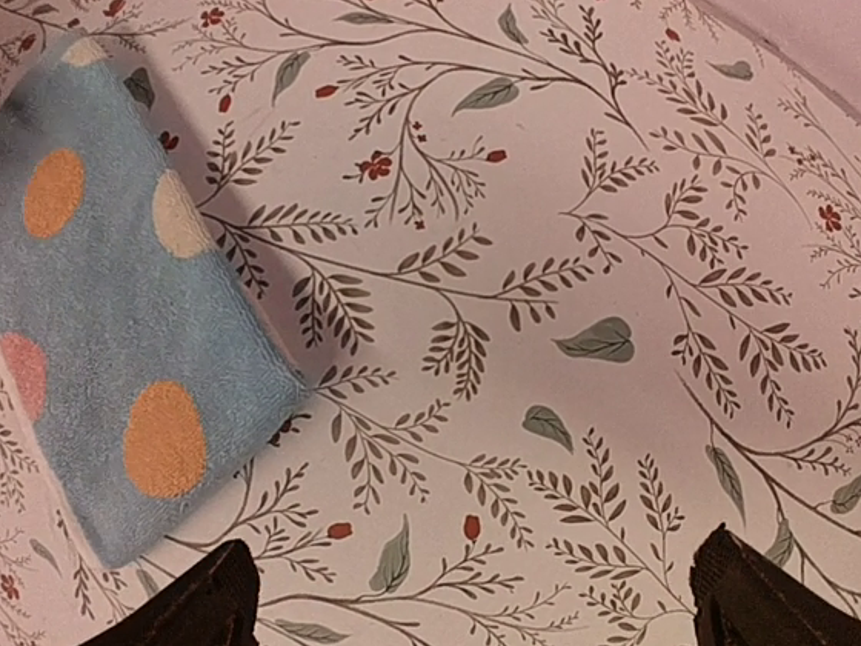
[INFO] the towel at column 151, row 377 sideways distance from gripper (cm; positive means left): 12.4
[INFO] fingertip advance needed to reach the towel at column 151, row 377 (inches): 3.4
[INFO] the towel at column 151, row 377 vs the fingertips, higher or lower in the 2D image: higher
